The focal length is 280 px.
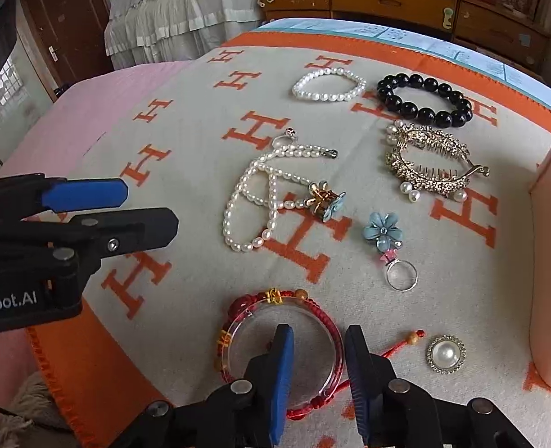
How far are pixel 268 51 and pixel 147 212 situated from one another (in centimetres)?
32.3

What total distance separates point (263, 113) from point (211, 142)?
0.053 meters

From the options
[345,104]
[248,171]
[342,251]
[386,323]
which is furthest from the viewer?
[345,104]

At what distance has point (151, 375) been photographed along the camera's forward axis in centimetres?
12.8

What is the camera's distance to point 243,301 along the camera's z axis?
136mm

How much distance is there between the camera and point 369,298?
0.129m

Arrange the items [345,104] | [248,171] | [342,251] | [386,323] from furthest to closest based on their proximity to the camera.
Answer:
[345,104] > [248,171] > [342,251] > [386,323]

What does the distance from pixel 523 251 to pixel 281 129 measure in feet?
0.653

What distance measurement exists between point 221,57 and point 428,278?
0.391m

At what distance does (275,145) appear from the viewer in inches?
8.00

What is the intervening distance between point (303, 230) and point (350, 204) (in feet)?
0.110

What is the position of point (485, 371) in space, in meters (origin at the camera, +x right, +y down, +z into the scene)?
(0.104, 0.071, 0.093)

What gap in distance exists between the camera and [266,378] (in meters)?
0.078

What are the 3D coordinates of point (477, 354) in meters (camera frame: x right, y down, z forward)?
(0.100, 0.063, 0.099)

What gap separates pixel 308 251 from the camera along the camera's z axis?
15.0 centimetres

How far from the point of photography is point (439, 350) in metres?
0.106

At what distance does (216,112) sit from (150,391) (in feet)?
0.778

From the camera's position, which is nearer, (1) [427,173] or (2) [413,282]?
(2) [413,282]

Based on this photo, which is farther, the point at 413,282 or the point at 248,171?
the point at 248,171

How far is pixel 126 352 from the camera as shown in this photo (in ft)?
0.451

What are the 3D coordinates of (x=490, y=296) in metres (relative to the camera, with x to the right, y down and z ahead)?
(0.117, 0.037, 0.113)

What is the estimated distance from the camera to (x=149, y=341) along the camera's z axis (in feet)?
0.455

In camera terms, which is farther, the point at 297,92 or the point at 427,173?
the point at 297,92
